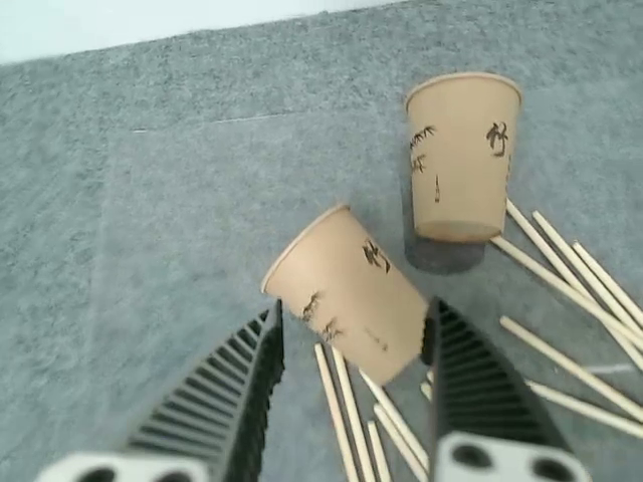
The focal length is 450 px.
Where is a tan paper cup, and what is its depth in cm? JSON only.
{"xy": [352, 295], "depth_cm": 23.0}
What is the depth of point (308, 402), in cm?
28.5
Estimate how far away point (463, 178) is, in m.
0.263
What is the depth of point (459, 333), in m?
0.111
